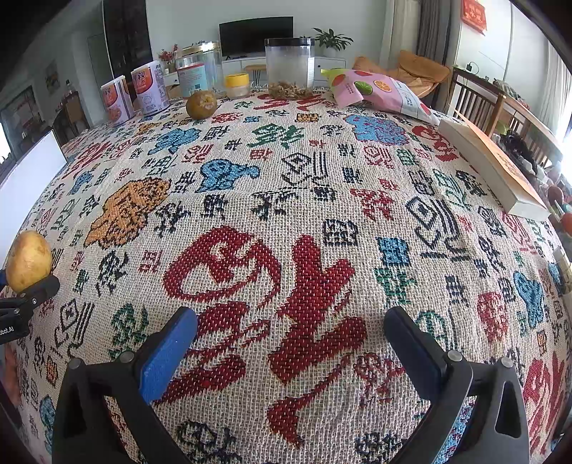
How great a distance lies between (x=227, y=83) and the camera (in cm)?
31.1

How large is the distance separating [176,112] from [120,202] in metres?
0.258

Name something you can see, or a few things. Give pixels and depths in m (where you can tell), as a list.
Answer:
- yellow-lidded jar [236,85]: 0.312 m
- book [497,167]
- clear canister [289,67]
- snack bag [379,91]: 0.263 m
- glass jar [198,73]

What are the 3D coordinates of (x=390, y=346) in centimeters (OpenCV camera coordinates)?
(5.4, 5.4, 9.9)

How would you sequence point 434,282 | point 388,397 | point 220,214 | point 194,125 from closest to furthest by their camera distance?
point 388,397, point 434,282, point 220,214, point 194,125

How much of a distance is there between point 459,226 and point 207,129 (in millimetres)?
308

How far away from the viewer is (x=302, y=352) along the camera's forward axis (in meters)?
0.100

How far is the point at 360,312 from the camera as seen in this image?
0.112 metres

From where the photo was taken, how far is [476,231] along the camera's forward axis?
0.474 feet

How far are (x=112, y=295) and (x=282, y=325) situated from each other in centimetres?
12.0

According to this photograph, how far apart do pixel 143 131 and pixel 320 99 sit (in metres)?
0.315

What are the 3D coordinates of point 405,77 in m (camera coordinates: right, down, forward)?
(1.004, -1.456, 1.280)

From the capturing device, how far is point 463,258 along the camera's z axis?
0.423ft

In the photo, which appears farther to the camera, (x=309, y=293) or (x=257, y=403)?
(x=309, y=293)

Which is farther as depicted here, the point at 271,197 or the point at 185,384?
the point at 271,197

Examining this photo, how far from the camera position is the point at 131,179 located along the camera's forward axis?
193 millimetres

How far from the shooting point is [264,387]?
8.9cm

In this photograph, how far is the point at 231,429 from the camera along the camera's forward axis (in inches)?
2.96
